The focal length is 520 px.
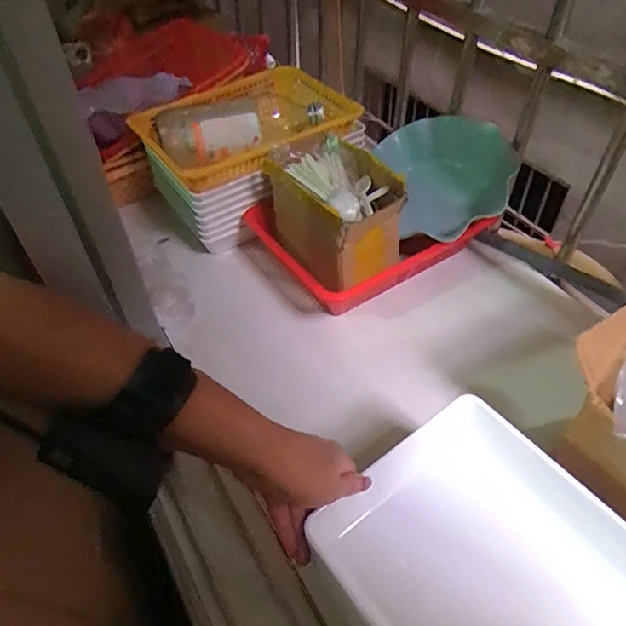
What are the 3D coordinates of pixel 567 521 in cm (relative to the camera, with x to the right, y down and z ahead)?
(21.4, 17.6, 44.2)

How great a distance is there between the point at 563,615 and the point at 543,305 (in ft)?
1.279

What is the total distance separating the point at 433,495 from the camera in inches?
17.98

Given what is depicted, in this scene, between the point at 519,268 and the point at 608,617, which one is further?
the point at 519,268

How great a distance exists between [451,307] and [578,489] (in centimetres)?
29.7

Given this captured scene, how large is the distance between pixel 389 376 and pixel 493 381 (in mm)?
122

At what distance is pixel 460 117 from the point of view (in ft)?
2.470

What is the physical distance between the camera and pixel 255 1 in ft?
4.012

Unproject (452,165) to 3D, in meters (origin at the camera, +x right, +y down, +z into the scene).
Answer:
(0.207, -0.219, 0.779)

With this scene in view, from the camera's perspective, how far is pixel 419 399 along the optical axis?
1.989ft

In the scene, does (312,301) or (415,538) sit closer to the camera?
(415,538)

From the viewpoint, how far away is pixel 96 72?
950 millimetres

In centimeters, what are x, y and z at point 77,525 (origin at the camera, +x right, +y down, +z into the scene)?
(-15.6, 14.1, 33.7)

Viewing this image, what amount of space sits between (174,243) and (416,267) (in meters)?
0.386

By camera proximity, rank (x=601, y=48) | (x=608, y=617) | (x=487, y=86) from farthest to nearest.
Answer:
1. (x=487, y=86)
2. (x=601, y=48)
3. (x=608, y=617)

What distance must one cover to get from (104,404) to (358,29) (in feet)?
2.792

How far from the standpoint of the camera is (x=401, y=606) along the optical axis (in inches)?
17.23

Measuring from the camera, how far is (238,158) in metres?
0.697

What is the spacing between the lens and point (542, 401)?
0.609 meters

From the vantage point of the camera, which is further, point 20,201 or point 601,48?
point 601,48

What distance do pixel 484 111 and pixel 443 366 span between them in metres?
0.365

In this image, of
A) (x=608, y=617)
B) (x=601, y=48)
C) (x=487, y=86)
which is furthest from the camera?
(x=487, y=86)

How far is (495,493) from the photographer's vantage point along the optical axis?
45.7 cm
